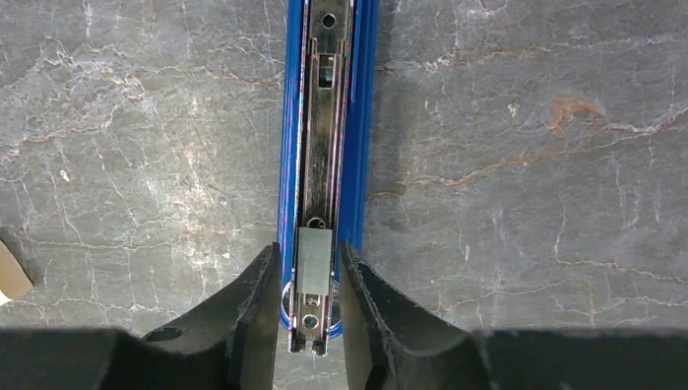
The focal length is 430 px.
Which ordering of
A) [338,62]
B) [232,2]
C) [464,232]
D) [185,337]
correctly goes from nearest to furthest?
[185,337]
[338,62]
[232,2]
[464,232]

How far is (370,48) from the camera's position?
0.150 meters

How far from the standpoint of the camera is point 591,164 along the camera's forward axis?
173 millimetres

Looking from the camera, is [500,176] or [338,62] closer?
[338,62]

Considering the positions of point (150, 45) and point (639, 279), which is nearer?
point (150, 45)

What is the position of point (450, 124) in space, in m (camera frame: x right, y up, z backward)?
(0.041, 0.027, -0.170)

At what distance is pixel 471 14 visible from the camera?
160 mm

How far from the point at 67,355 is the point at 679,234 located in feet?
0.709

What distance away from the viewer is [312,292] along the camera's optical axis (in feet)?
0.498

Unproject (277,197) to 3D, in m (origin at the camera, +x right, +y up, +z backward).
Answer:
(-0.029, -0.001, -0.180)

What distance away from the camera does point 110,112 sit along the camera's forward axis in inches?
6.77

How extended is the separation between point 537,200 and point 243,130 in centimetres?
12.3

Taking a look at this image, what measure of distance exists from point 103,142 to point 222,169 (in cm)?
5.3

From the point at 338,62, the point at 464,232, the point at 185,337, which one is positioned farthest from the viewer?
the point at 464,232

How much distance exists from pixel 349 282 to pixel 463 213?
86 mm

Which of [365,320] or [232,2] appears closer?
[365,320]

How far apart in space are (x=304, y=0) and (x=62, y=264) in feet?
0.536

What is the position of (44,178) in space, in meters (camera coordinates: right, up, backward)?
(-0.134, 0.007, -0.180)

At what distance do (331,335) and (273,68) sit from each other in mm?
106

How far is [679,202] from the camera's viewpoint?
177 millimetres

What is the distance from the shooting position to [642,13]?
159 mm

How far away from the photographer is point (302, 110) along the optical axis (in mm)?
141

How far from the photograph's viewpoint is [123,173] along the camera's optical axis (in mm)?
179
